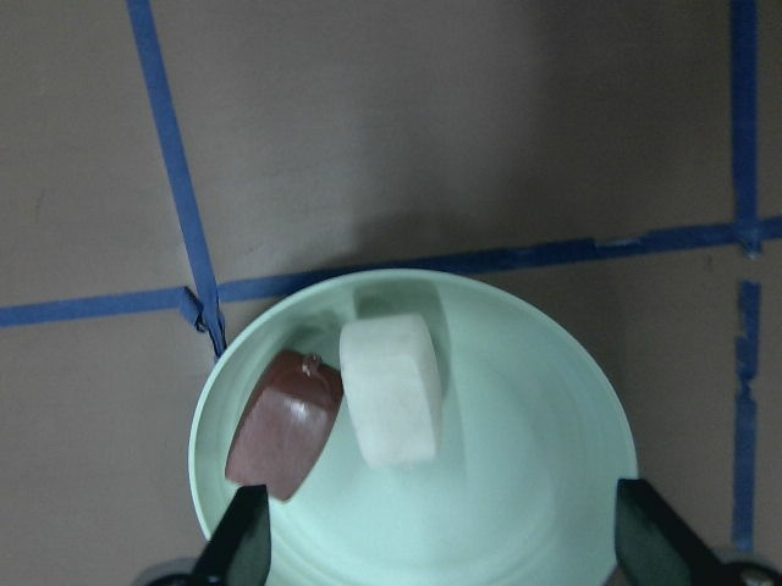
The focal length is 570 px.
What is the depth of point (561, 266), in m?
0.258
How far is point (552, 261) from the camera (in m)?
0.257
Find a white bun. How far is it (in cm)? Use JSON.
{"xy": [391, 391], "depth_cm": 22.7}
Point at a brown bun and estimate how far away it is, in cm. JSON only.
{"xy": [285, 424], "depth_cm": 24.3}
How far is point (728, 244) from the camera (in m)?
0.249
